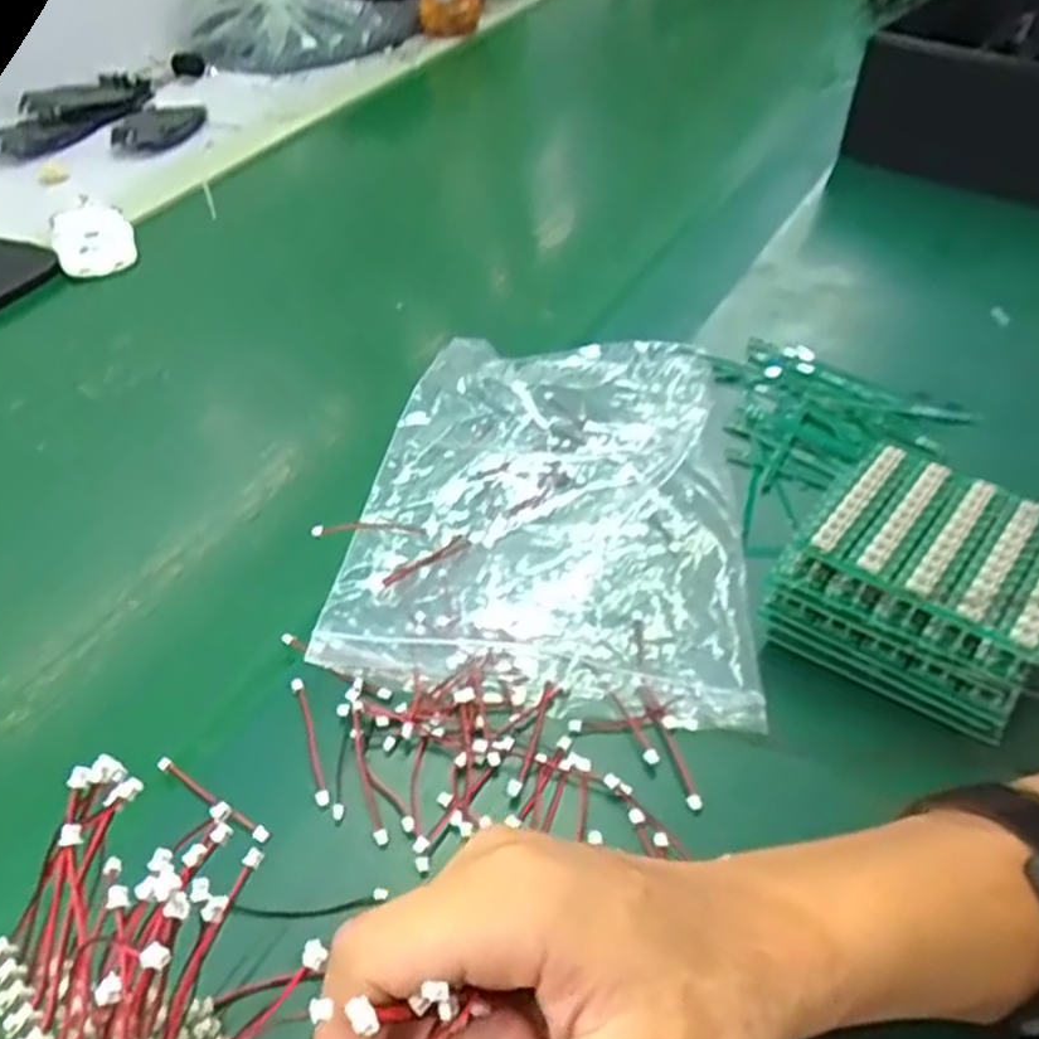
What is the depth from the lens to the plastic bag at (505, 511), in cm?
44.7
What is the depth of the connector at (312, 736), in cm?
35.9
